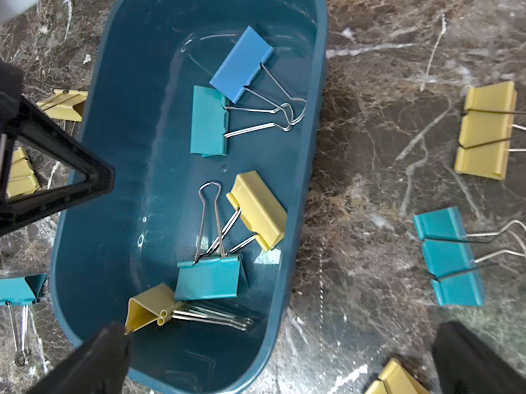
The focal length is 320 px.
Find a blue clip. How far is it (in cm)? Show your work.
Position in the image: (253, 51)
Edges: (222, 92), (261, 37)
Apparent size = √((261 - 222)² + (92 - 37)²) = 67 px
Physical size ≈ 5.0 cm
Depth = focal length · physical size / apparent size = 320 · 5.0 / 67 = 23.9 cm
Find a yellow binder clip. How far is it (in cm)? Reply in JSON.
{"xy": [487, 123], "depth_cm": 18.8}
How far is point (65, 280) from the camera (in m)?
0.217
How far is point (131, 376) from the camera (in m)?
0.184
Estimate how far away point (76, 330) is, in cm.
20.6
